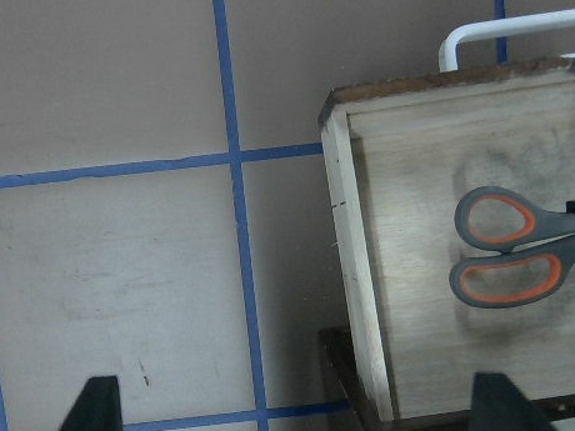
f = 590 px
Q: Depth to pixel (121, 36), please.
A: 20 in
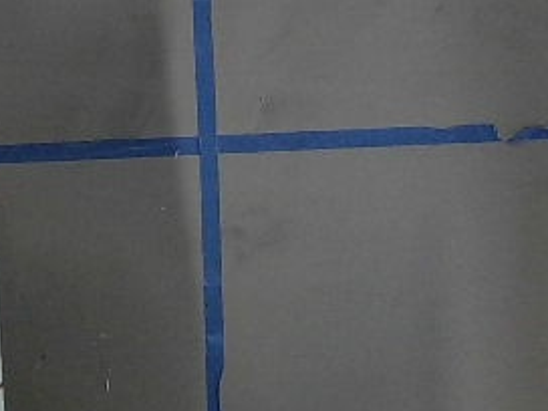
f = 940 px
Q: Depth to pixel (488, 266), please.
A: 21 in
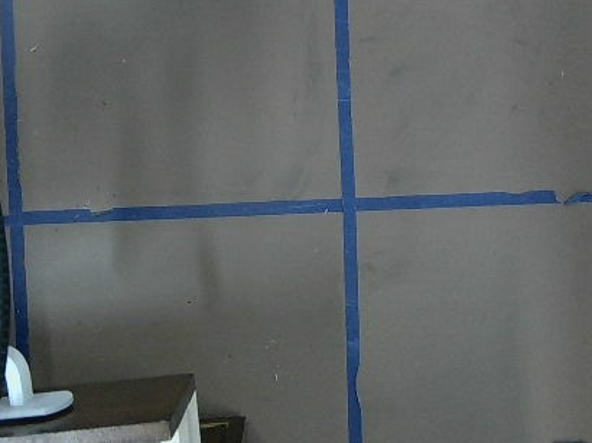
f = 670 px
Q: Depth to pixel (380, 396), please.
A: 20 in
